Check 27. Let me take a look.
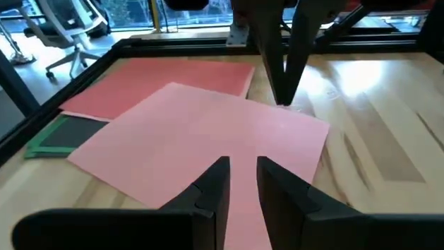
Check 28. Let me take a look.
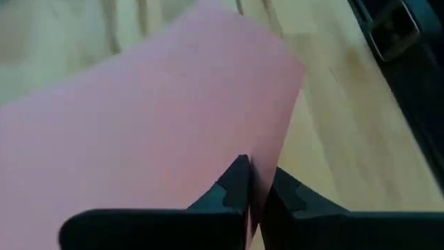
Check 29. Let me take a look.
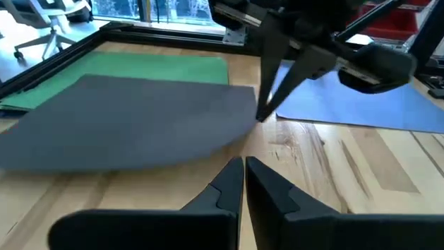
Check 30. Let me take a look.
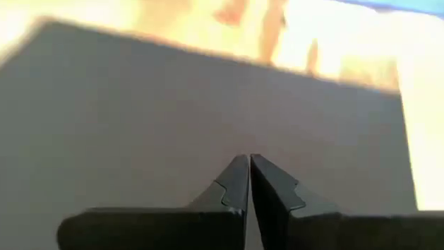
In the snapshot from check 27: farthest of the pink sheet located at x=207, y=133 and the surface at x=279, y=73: The pink sheet located at x=207, y=133
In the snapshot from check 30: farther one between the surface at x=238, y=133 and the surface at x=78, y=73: The surface at x=78, y=73
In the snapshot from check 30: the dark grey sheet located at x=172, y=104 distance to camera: 182 millimetres
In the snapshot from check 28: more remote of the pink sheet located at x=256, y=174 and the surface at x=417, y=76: The surface at x=417, y=76
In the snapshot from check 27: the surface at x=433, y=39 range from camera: 481 millimetres
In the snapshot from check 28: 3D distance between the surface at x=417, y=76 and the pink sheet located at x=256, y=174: 294 millimetres
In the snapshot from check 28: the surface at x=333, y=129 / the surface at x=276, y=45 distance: 111 millimetres
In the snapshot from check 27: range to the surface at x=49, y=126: 378 millimetres
